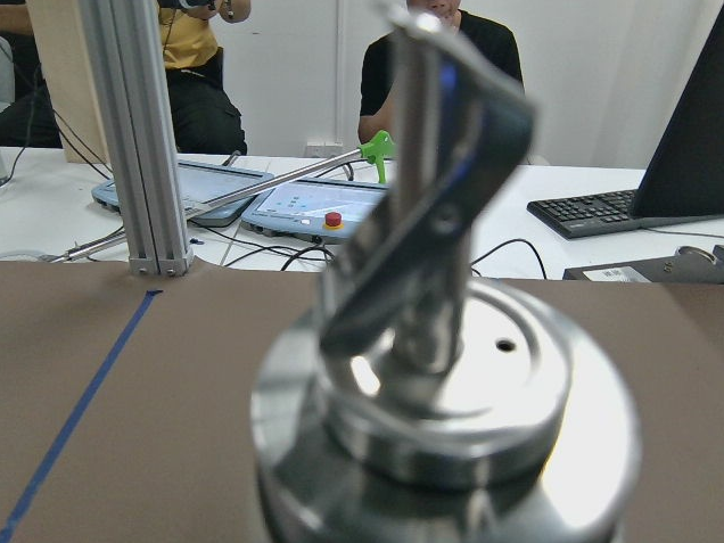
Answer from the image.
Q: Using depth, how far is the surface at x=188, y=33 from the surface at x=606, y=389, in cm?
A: 159.6
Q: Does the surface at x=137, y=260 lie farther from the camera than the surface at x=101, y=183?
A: No.
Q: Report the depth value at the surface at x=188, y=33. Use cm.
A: 148.2
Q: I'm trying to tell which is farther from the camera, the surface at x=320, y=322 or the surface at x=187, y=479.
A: surface at x=187, y=479
